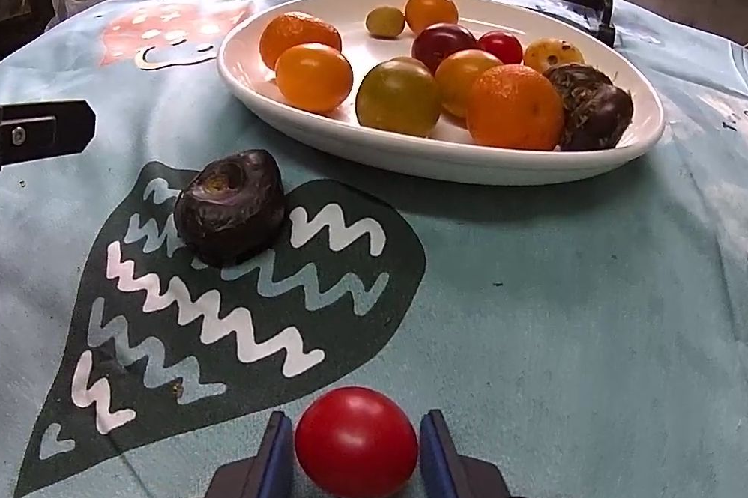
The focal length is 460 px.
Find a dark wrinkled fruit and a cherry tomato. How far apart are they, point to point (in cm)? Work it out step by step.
Dark wrinkled fruit: pixel (228, 213), depth ≈ 15.8 cm
Cherry tomato: pixel (354, 439), depth ≈ 10.4 cm
Difference across the image ≈ 7.9 cm
Depth difference = 15.8 − 10.4 = 5.4 cm
Total distance = √(difference across the image² + depth difference²) = √(7.9² + 5.4²) = 9.6 cm
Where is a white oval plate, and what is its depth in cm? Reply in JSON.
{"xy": [445, 156], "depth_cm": 15.3}
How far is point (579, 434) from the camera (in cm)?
12.2
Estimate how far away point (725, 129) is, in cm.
23.3
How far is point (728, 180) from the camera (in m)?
0.191
